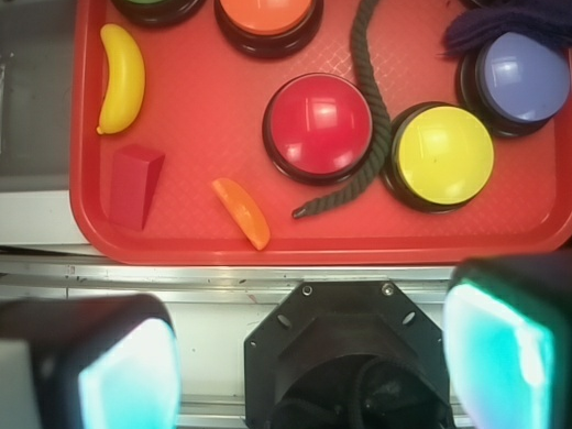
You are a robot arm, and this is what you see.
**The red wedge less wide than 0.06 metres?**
Yes

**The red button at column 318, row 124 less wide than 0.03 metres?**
No

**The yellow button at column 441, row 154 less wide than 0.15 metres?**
Yes

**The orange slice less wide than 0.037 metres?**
Yes

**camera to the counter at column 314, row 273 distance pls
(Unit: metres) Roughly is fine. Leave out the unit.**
0.28

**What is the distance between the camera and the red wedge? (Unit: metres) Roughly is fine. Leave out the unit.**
0.27

